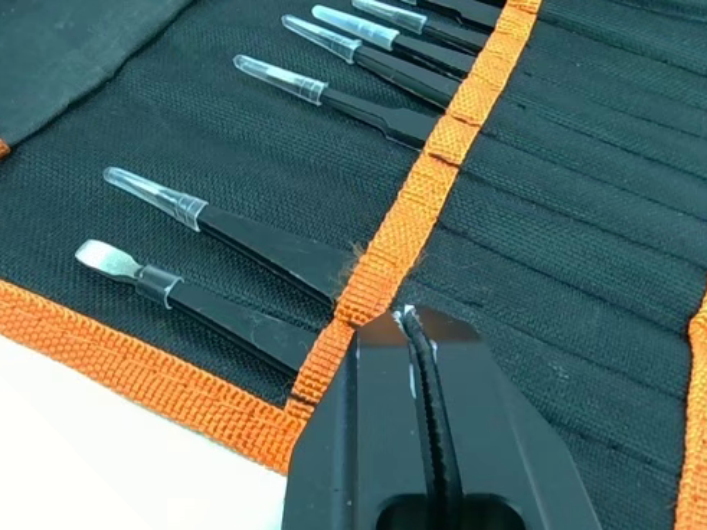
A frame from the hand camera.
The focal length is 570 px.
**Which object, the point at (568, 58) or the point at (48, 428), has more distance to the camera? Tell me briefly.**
The point at (568, 58) is farther.

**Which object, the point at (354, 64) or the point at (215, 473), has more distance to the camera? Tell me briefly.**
The point at (354, 64) is farther.

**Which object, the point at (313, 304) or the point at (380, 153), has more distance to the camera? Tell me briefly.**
The point at (380, 153) is farther.

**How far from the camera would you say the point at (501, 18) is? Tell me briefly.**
6.3 inches.

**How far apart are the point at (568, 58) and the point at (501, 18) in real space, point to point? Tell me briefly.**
I'd say 0.8 inches.

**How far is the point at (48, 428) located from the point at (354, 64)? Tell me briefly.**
Best guess: 4.3 inches.

